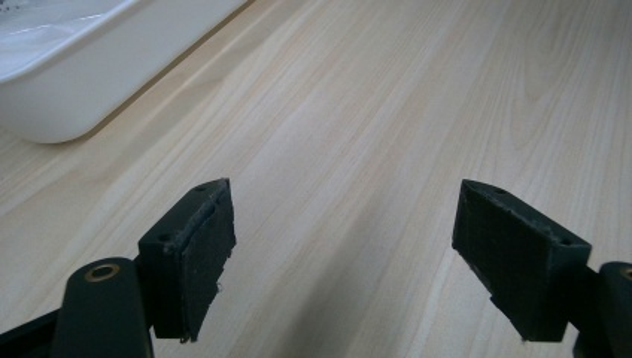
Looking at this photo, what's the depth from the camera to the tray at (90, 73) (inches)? 5.7 inches
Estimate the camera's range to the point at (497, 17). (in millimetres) 241 millimetres
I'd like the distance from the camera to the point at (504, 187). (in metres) 0.173 metres
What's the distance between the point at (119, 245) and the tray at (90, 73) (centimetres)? 7.8 centimetres
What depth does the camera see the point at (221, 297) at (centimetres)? 13.7 centimetres
